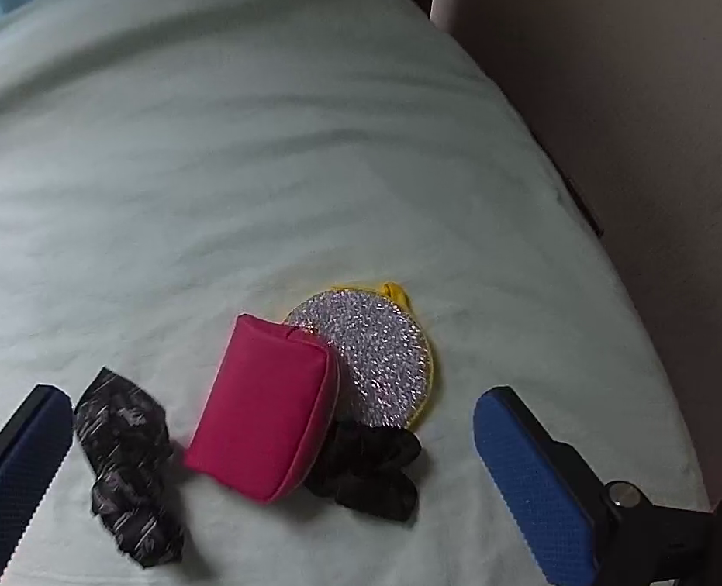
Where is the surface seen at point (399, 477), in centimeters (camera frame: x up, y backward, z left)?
(-11.2, -27.9, -2.7)

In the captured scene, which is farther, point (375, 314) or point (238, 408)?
point (375, 314)

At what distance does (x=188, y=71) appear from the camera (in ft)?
1.25

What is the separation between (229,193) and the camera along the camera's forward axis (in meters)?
0.35

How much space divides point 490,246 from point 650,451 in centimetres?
20.8

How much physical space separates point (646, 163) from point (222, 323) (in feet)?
1.51

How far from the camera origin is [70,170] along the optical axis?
1.136 feet

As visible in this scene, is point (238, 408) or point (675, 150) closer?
point (238, 408)

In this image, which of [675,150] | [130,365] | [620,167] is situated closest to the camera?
[130,365]

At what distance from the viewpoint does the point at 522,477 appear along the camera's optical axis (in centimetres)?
9.5

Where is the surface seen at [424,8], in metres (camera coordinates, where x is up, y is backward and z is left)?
(0.440, -0.657, -0.119)

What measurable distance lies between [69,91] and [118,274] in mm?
205

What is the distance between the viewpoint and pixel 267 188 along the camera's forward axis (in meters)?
0.36

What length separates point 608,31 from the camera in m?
0.41

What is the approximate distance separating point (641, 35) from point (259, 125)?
0.39m

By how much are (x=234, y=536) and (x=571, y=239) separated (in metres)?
0.33

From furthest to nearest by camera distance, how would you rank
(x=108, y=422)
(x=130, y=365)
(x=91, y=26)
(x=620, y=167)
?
(x=620, y=167), (x=91, y=26), (x=130, y=365), (x=108, y=422)

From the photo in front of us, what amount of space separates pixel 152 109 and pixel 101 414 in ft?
0.87

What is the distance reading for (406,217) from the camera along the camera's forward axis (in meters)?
0.36

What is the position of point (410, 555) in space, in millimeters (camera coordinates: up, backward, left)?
(-170, -278, -39)

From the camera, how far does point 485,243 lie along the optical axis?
354 millimetres

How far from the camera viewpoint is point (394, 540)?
0.920 ft
